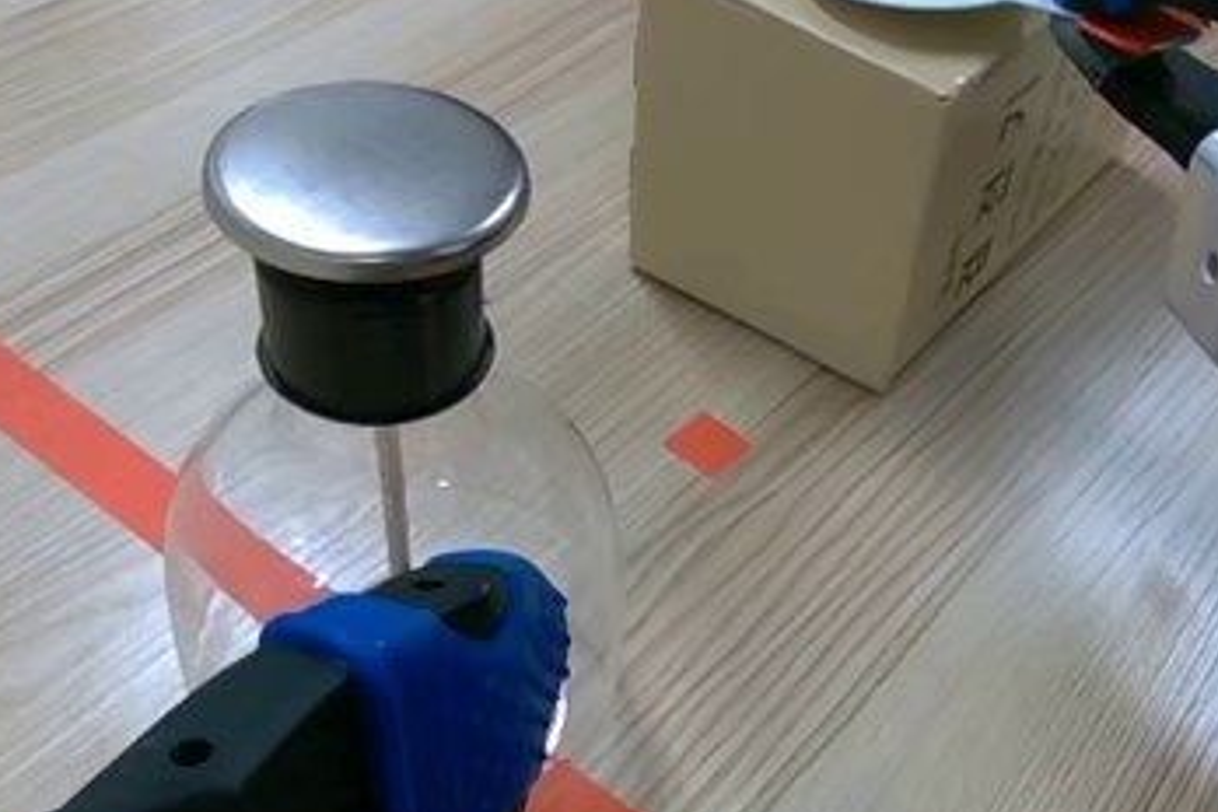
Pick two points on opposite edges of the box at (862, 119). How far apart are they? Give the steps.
Physical span ~ 13.8 cm
Opposite edges: (636, 243), (1044, 20)
Apparent span = sqrt((1044 - 636)**2 + (243 - 20)**2) = 465 px
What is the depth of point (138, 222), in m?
0.421
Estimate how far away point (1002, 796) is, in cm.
33.3
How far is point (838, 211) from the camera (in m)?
0.377
